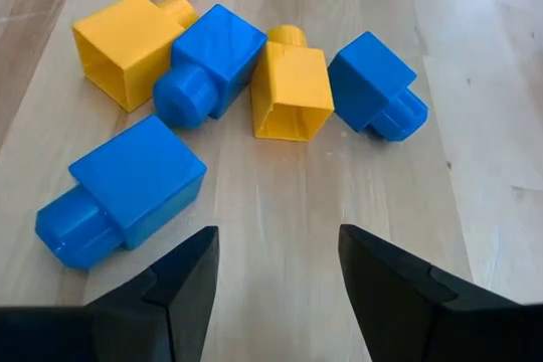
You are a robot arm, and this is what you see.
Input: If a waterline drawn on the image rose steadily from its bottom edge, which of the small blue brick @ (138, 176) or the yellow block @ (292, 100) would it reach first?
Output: the small blue brick
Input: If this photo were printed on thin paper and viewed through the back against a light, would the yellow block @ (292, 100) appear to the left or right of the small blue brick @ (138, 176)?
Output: left
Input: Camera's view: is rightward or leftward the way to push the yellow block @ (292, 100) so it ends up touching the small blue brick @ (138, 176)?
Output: leftward
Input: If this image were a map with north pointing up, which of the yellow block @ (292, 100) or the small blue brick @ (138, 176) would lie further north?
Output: the yellow block
